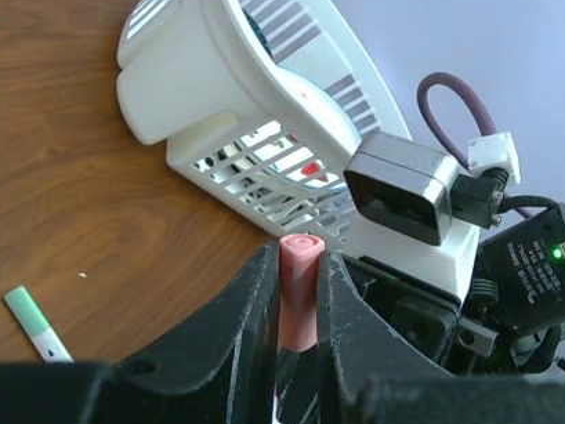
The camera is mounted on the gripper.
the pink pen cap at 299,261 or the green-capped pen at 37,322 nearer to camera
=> the pink pen cap
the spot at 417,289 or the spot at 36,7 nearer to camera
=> the spot at 417,289
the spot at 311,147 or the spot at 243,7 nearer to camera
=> the spot at 311,147
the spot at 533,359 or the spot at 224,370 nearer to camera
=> the spot at 224,370
